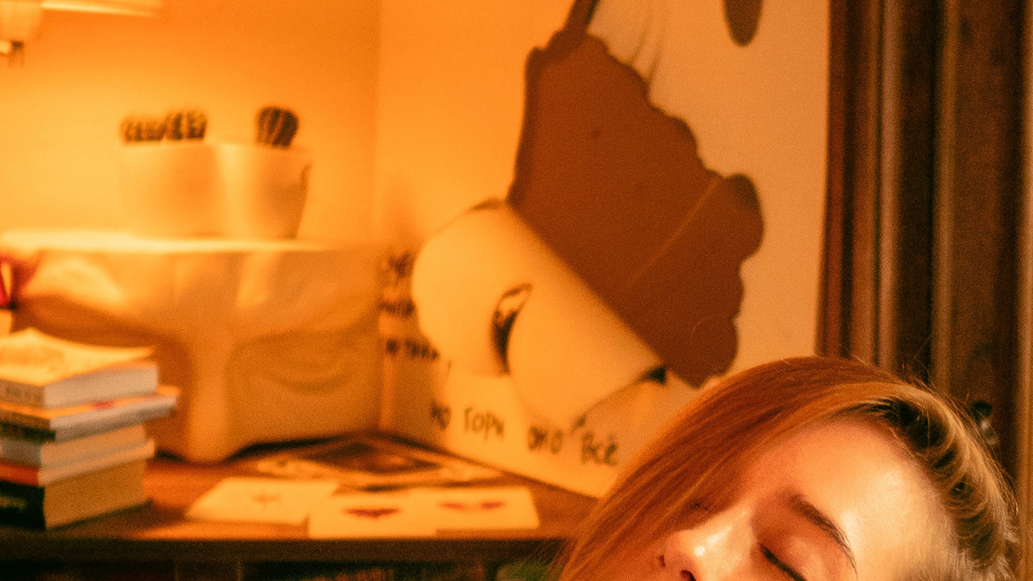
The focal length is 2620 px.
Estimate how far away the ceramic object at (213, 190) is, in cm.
256.1
